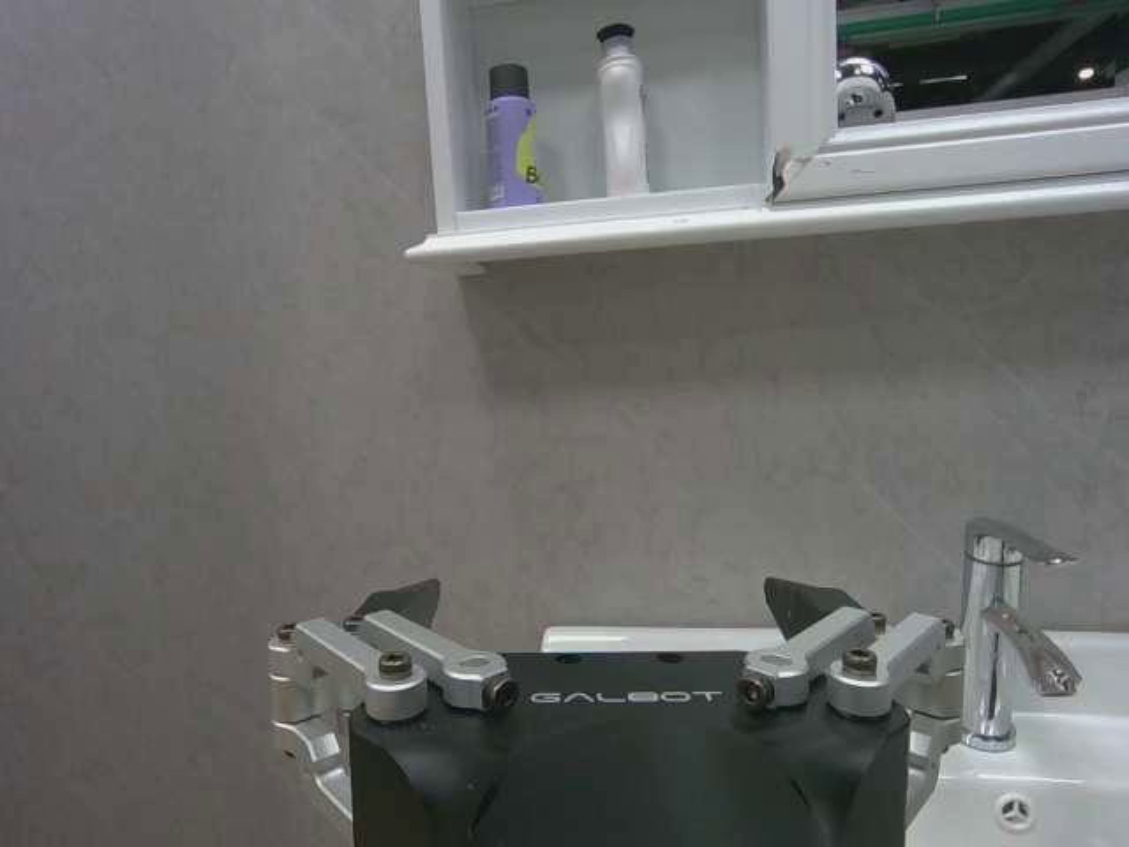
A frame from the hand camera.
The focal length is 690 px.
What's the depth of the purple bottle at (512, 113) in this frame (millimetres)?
About 587 mm.
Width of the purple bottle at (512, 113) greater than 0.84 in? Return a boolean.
true
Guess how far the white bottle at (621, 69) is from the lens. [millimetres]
Maybe 583 mm.
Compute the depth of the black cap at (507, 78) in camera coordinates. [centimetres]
I'd estimate 58.6 cm.
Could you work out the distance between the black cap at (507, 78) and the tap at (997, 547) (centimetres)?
Around 55.6 cm.
